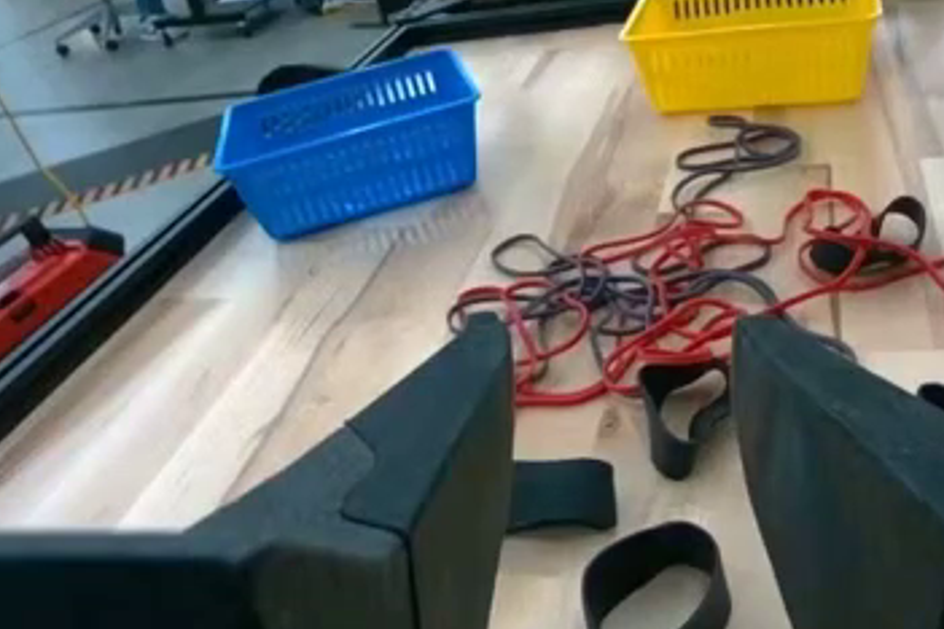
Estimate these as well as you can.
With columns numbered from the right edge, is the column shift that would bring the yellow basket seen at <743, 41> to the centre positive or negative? positive
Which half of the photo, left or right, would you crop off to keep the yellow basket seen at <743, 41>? left
